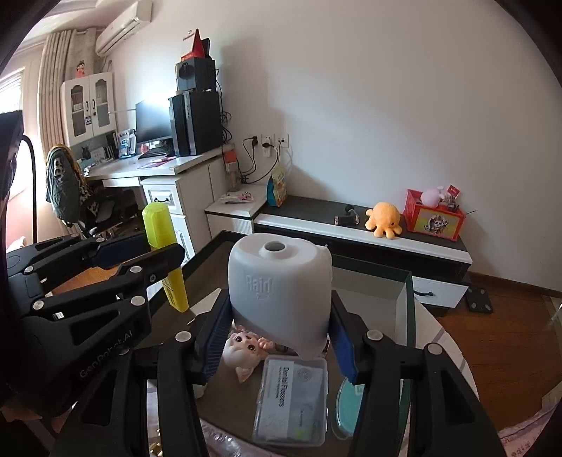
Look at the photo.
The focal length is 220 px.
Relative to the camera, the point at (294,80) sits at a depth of 96 cm.
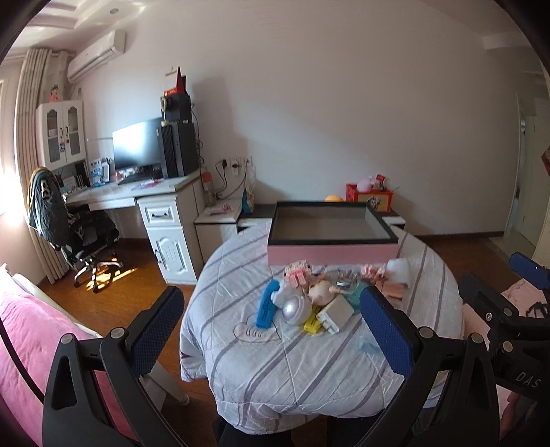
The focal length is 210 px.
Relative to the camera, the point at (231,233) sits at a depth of 137 cm.
